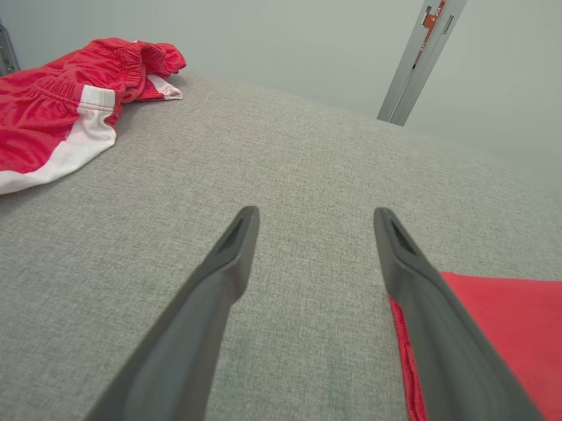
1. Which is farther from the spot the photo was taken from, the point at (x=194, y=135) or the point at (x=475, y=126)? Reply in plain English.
As for the point at (x=194, y=135) and the point at (x=475, y=126), the farther away is the point at (x=475, y=126).
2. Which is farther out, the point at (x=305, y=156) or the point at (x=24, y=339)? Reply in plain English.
Comparing how far the point at (x=305, y=156) and the point at (x=24, y=339) are from the camera, the farther is the point at (x=305, y=156).
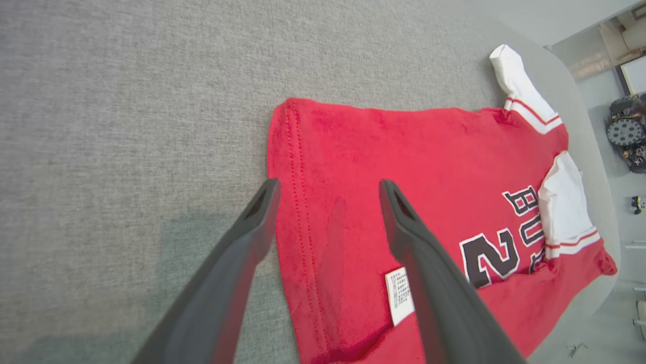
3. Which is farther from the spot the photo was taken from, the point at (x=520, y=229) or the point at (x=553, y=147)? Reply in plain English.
As for the point at (x=520, y=229) and the point at (x=553, y=147), the farther away is the point at (x=553, y=147).
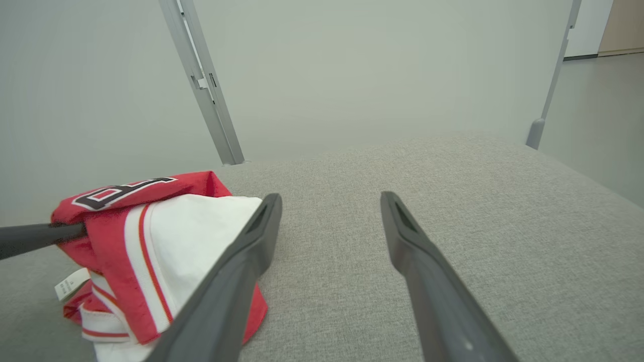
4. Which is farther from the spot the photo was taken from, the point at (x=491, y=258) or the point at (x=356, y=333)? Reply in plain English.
As for the point at (x=491, y=258) and the point at (x=356, y=333), the farther away is the point at (x=491, y=258).
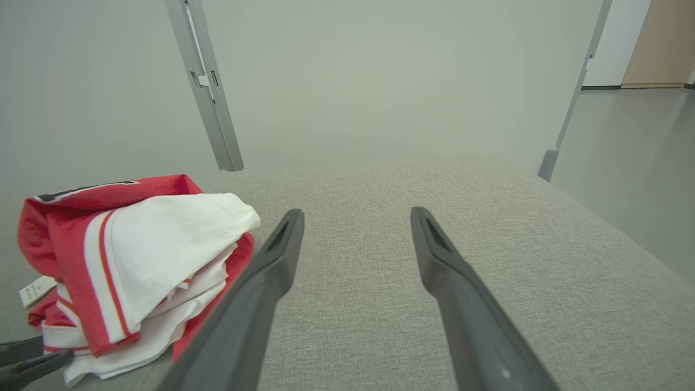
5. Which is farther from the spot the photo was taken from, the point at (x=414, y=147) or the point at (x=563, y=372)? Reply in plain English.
As for the point at (x=414, y=147) and the point at (x=563, y=372), the farther away is the point at (x=414, y=147).
